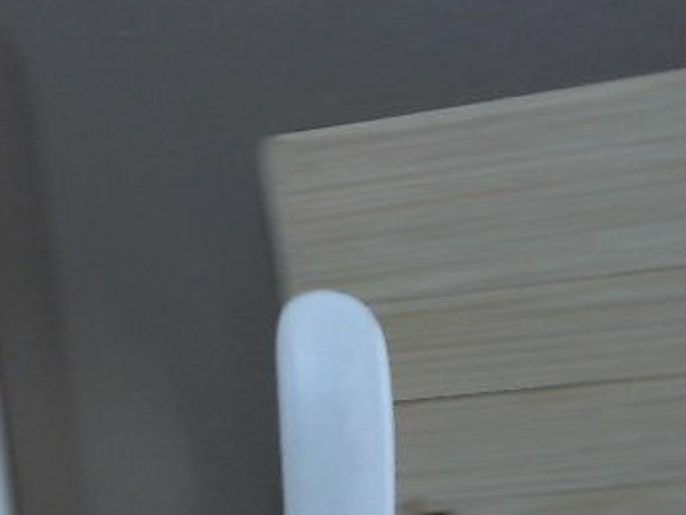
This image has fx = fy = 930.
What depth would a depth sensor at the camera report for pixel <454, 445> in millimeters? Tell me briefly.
Somewhere near 213 mm.
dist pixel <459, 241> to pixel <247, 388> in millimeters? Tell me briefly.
About 64 mm apart.
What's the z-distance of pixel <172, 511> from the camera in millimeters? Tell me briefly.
Around 232 mm.
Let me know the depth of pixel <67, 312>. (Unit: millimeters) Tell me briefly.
Close to 236 mm.
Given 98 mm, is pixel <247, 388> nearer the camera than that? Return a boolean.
false
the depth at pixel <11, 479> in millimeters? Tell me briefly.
237 mm or so.
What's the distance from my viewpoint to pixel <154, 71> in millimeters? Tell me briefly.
Looks like 234 mm.
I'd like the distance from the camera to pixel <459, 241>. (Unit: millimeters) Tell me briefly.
Estimated at 213 mm.
